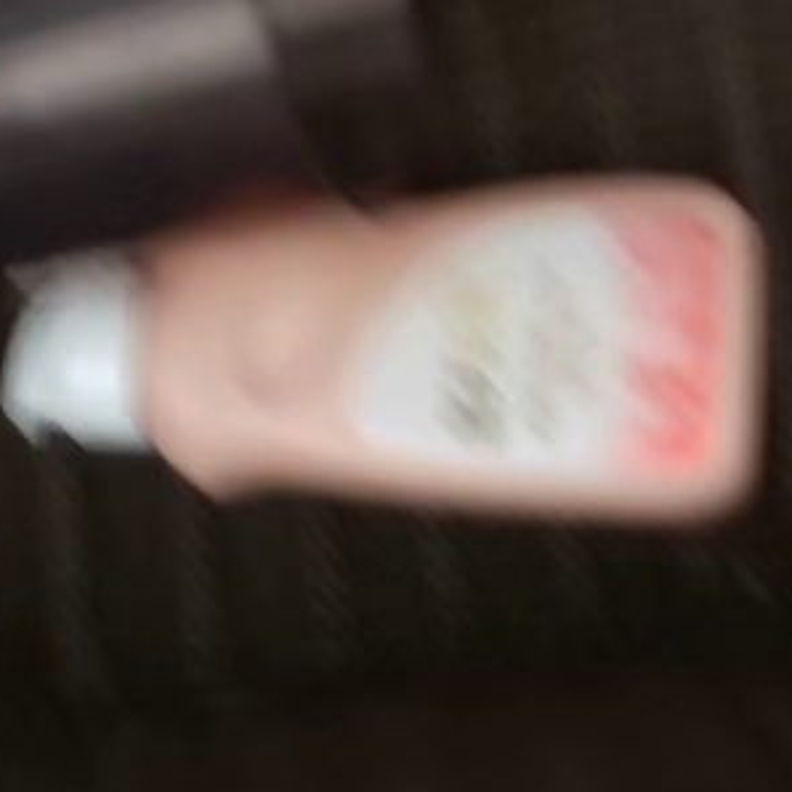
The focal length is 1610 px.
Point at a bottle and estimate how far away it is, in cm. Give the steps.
Pixel: (527, 349)
Endpoints: (379, 498), (387, 211)
Span in pixels = √((387 − 379)² + (498 − 211)²) = 287 px
Actual span ≈ 4.4 cm
Distance = focal length × actual span / span in pixels = 1610 × 4.4 / 287 = 24.7 cm
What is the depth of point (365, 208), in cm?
25.2
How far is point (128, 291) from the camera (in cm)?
25.0
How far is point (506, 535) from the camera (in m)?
0.279
